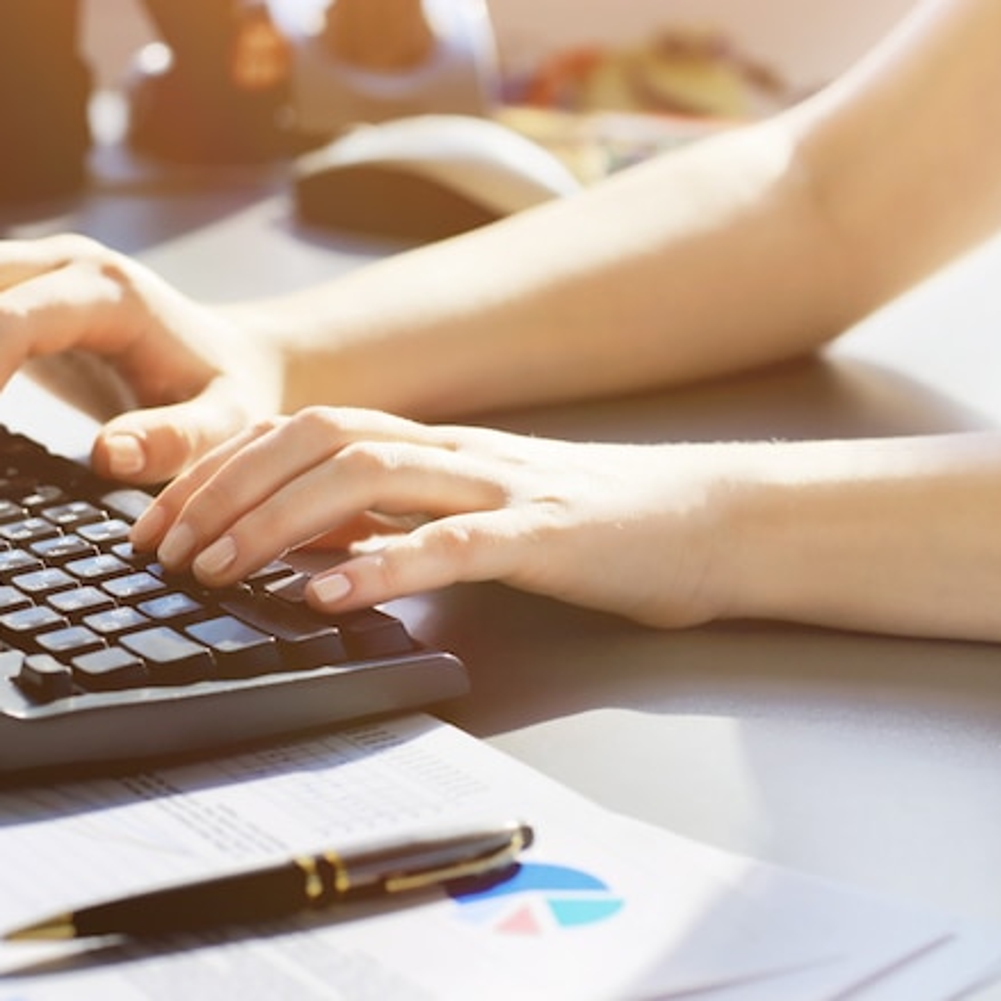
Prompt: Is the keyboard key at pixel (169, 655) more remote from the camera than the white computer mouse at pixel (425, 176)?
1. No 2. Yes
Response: 1

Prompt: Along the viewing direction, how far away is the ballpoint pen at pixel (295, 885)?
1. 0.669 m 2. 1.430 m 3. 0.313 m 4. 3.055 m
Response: 1

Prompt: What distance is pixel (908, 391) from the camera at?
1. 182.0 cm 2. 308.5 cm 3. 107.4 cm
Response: 3

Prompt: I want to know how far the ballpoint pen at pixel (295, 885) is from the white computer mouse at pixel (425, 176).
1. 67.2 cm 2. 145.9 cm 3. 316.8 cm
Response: 1

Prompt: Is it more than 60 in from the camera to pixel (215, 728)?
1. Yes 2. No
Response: 2

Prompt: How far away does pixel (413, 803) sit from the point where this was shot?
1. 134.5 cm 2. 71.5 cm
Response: 2

